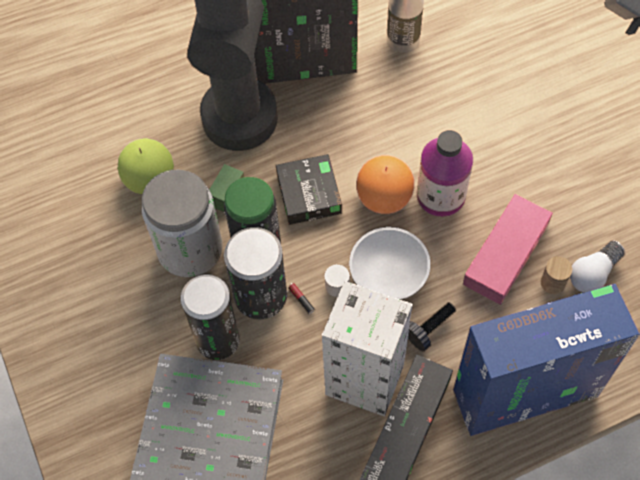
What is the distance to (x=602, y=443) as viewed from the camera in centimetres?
205.8

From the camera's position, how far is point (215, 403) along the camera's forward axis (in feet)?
3.858

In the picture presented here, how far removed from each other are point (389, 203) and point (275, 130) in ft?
0.684

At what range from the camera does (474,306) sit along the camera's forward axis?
4.131 ft

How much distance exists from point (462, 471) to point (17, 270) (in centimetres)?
60.0

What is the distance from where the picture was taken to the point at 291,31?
4.351 ft

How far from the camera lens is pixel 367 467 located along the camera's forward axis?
1133mm

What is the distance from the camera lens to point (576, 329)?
1034mm

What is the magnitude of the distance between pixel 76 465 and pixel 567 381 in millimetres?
559

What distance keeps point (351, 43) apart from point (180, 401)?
0.522m

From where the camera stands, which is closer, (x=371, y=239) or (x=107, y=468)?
(x=107, y=468)

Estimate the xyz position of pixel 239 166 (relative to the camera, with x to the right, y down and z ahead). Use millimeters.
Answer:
(-106, -97, 1359)

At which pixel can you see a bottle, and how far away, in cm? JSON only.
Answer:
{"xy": [444, 174], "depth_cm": 123.4}

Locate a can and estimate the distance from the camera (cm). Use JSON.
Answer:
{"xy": [210, 317], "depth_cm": 111.9}

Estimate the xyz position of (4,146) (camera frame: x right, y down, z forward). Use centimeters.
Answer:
(-42.3, -12.5, 138.2)

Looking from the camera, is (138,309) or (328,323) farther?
(138,309)

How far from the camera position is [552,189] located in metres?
1.332

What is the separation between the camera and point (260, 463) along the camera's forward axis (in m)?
1.143
